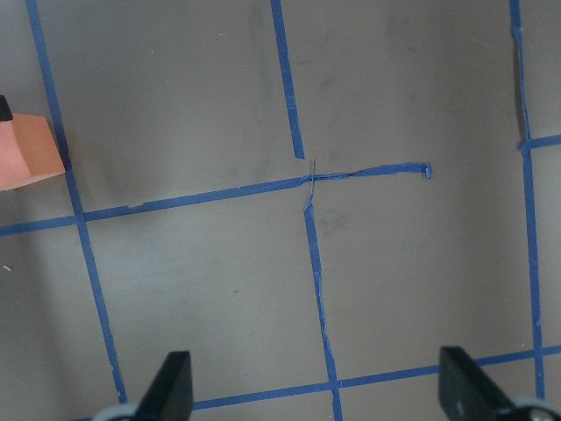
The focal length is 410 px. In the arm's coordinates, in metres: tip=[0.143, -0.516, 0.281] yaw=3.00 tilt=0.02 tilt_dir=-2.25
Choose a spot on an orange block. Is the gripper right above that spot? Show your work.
Orange block: at (30, 158)
Where the gripper would land: (293, 241)
Offset right in the image ≈ -0.247 m
Offset up in the image ≈ 0.093 m
Image right, in the arm's axes = (cos(yaw), sin(yaw)) = (cos(3.00), sin(3.00)) = (-0.990, 0.141)
Image up, in the arm's axes = (-sin(yaw), cos(yaw)) = (-0.141, -0.990)
Move = offset right · image right + offset up · image up = -0.247 · (-0.990, 0.141) + 0.093 · (-0.141, -0.990) = (0.231, -0.127) m
New position = tip + move = (0.143, -0.516) + (0.231, -0.127) = (0.374, -0.643) m
Distance to move = √(0.231² + (-0.127)²) = 0.264 m
Lined up (within 0.02 m)? 0.264 ≥ 0.02, so no
